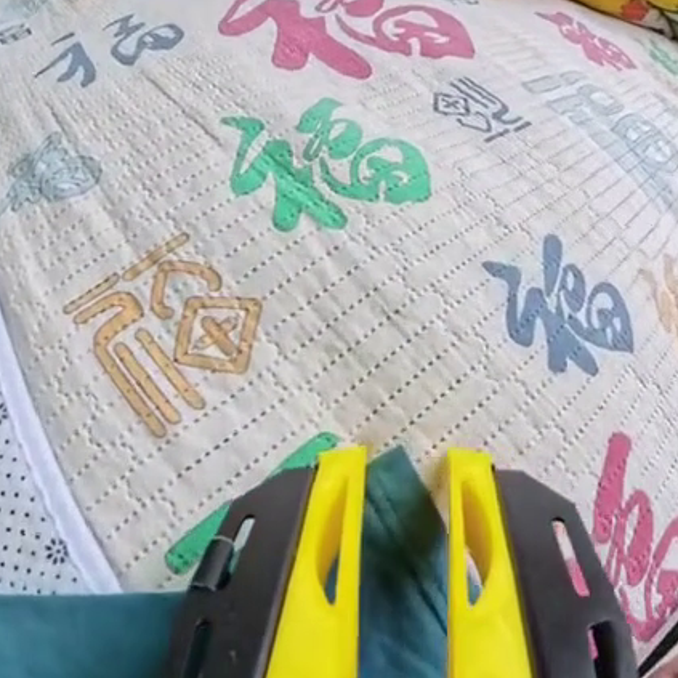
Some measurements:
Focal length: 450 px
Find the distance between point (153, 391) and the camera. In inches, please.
Point (153, 391) sits about 6.9in away.
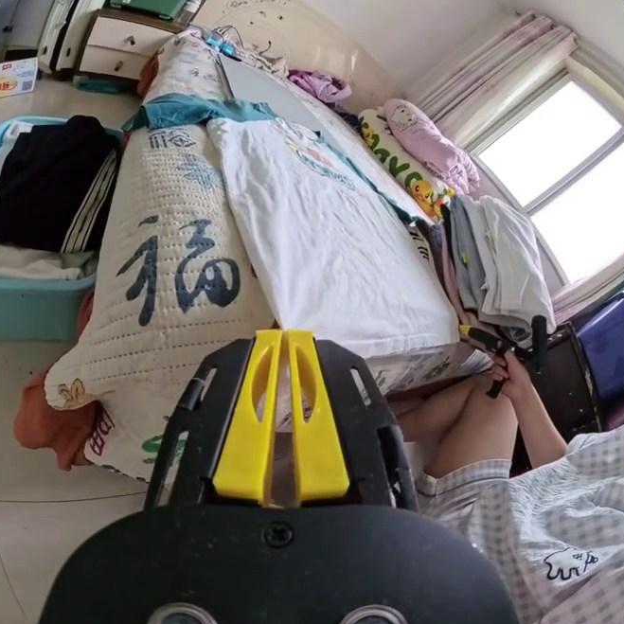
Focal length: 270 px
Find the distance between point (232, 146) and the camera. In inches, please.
Point (232, 146) sits about 12.6in away.
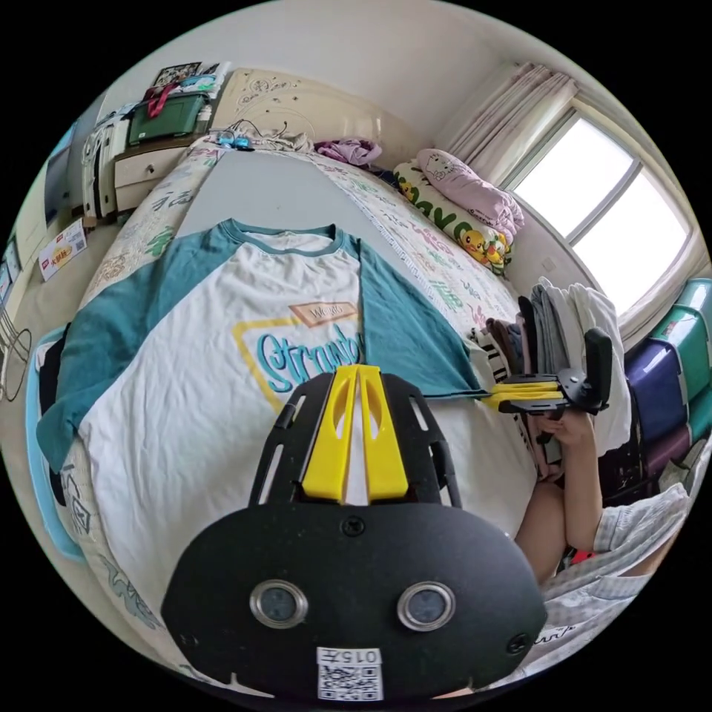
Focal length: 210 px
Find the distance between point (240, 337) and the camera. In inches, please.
Point (240, 337) sits about 7.0in away.
